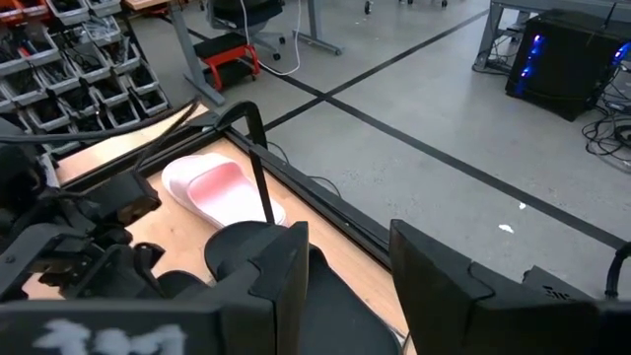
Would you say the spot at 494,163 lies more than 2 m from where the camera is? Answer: No.
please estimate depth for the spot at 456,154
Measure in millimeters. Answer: ~1787 mm.
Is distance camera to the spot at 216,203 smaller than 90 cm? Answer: Yes.
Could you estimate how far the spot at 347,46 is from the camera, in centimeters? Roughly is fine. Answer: ~297 cm.
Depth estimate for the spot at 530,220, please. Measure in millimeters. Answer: ~1430 mm.
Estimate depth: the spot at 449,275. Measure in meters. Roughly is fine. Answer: ~0.07 m.
